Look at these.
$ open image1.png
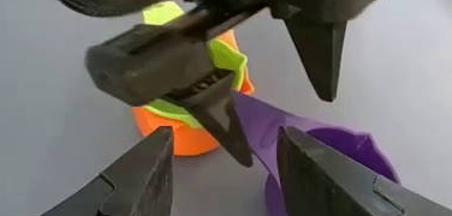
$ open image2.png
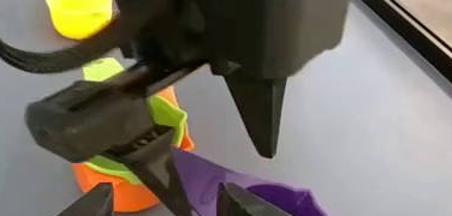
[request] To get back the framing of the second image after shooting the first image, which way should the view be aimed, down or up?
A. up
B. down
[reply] A
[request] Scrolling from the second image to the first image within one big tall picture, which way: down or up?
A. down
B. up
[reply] A
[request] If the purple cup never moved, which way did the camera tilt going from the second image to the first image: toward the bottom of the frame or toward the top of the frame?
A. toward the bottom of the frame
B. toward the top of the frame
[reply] A
